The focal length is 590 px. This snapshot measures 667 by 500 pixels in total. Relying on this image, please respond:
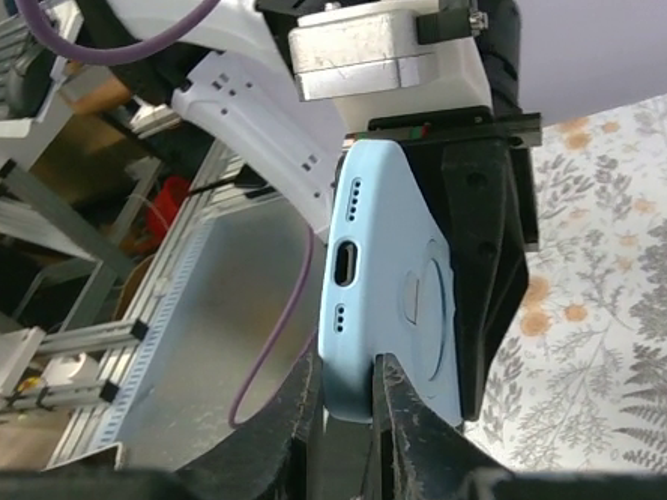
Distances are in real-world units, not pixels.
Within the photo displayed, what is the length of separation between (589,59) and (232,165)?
661mm

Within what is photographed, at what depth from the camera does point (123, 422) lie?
79.2 centimetres

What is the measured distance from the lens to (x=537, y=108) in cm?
79.2

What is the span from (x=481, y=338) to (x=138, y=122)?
1.394 metres

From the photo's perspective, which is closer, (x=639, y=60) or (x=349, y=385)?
(x=349, y=385)

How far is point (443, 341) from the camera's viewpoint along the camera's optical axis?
0.720ft

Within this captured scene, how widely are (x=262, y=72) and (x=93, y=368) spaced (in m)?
0.589

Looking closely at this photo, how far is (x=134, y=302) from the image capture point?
0.992m

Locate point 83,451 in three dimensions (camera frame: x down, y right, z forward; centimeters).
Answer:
(27.7, -34.4, 79.7)

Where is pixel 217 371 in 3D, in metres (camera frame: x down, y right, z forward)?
(0.159, -0.151, 0.761)

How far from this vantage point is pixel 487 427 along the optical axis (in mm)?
513

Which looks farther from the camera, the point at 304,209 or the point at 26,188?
the point at 26,188

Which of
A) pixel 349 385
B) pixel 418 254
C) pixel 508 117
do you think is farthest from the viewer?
pixel 508 117

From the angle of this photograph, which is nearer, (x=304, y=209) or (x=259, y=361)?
(x=304, y=209)

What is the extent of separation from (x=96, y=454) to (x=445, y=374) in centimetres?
67.7

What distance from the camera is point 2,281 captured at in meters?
2.633

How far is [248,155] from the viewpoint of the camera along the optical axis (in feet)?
1.775

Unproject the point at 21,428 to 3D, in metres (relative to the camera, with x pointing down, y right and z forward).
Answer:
(0.322, -0.561, 1.049)

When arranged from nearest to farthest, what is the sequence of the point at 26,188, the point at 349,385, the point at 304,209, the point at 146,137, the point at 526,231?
the point at 349,385 < the point at 526,231 < the point at 304,209 < the point at 146,137 < the point at 26,188

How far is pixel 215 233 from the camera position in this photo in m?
1.006

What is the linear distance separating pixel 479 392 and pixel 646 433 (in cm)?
26.7

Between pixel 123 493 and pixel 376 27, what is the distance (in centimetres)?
17.0

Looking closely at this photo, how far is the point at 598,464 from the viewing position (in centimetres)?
44.2
